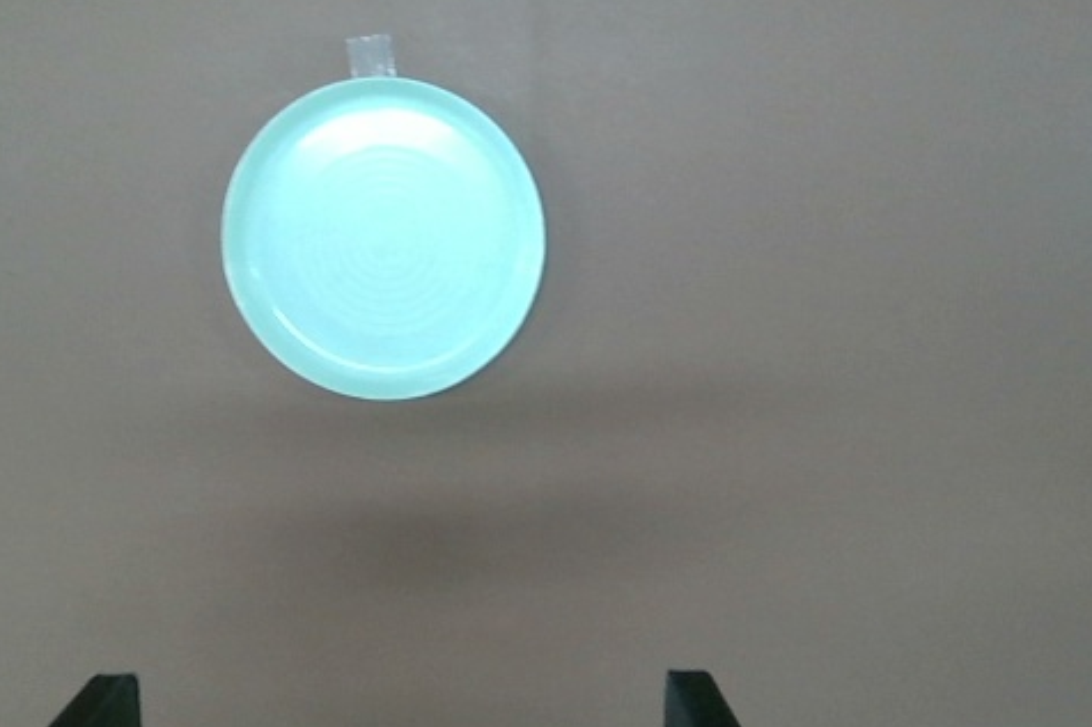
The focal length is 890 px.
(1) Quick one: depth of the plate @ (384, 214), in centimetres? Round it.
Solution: 52
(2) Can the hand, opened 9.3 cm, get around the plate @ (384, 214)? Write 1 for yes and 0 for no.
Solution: 0
